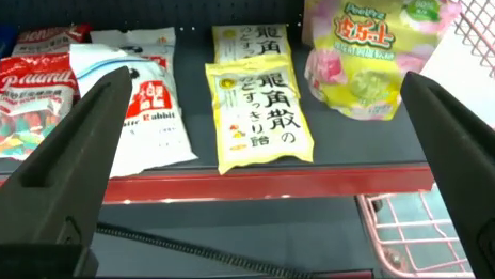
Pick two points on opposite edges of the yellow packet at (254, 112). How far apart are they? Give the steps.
Physical size ≈ 11.5 cm
Edge pixels: (214, 118), (299, 106)
Apparent size = √((299 - 214)² + (118 - 106)²) = 86 px
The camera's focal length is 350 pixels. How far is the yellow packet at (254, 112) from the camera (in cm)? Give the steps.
Distance = focal length · physical size / apparent size = 350 · 11.5 / 86 = 46.8 cm
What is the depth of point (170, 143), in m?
0.43
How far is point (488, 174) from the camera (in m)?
0.08
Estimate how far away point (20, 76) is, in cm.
49.5
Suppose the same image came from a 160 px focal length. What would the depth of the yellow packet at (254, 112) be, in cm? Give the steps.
Distance = focal length · physical size / apparent size = 160 · 11.5 / 86 = 21.4 cm
